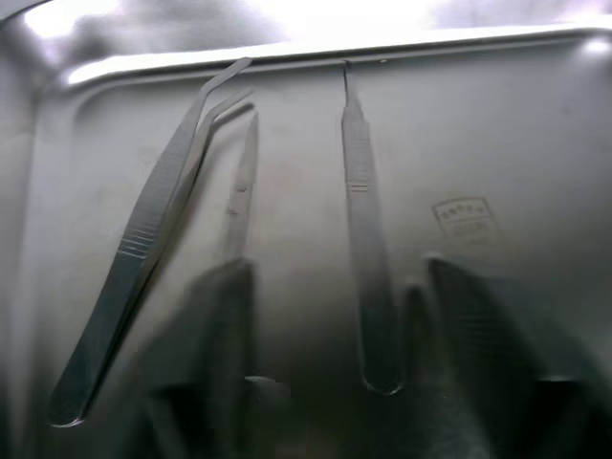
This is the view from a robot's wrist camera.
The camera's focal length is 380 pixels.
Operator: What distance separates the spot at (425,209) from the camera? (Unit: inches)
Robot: It's 4.9 in away.
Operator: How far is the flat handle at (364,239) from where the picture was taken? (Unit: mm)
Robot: 117 mm.
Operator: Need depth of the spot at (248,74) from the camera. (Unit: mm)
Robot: Around 151 mm.
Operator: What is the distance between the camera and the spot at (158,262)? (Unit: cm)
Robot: It's 10.9 cm away.
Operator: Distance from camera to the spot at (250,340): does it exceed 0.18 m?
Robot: No
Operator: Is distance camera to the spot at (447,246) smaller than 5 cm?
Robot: No
